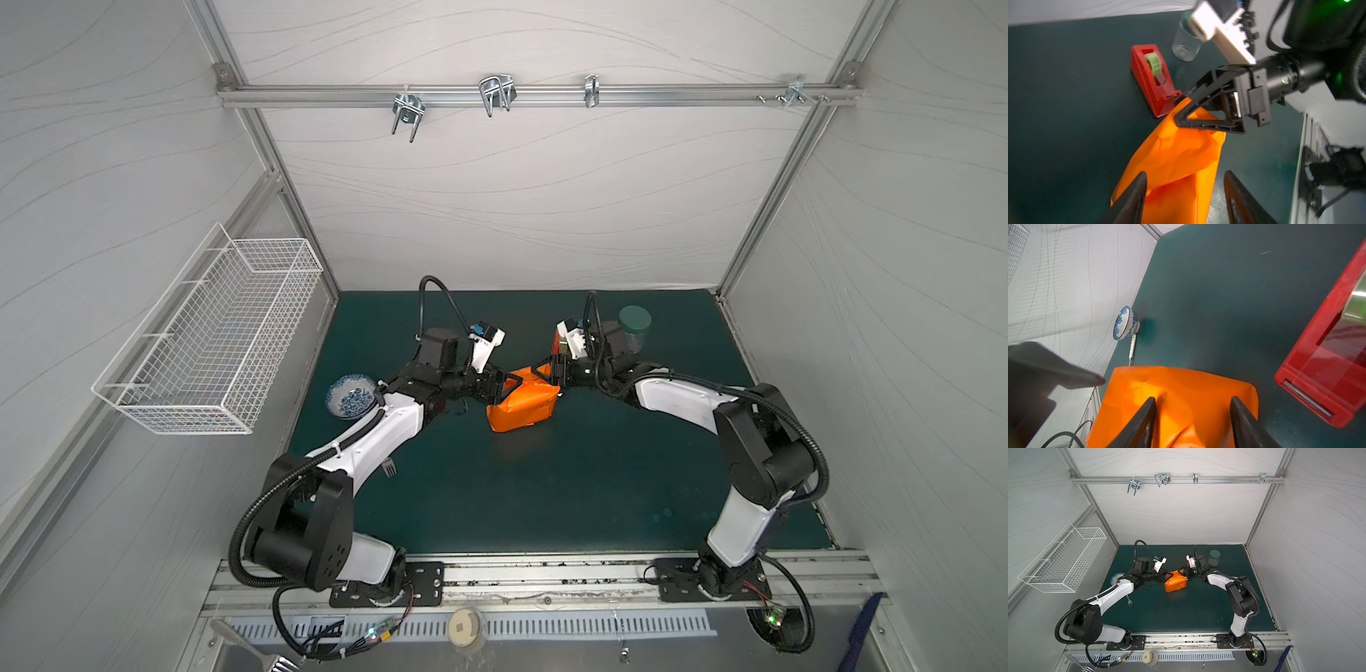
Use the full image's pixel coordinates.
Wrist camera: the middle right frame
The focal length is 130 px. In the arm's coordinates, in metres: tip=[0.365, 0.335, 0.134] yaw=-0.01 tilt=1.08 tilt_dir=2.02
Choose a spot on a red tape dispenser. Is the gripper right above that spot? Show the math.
Red tape dispenser: at (1327, 360)
Going straight down, the gripper lands at: (1191, 403)
Gap right in the image ≈ 0.091 m
Gap up in the image ≈ 0.028 m
Image right, in the arm's axes = (cos(yaw), sin(yaw)) = (cos(-0.01), sin(-0.01)) = (1.000, -0.010)
Image up, in the arm's axes = (-sin(yaw), cos(yaw)) = (0.010, 1.000)
Move = gap right · image right + gap up · image up = 0.091 · (1.000, -0.010) + 0.028 · (0.010, 1.000) = (0.091, 0.027) m
New position = tip + move = (0.365, 0.335) + (0.091, 0.027) = (0.456, 0.362) m
Length of the move = √(0.091² + 0.027²) = 0.095 m
Lined up (within 0.02 m)? 0.095 ≥ 0.02, so no
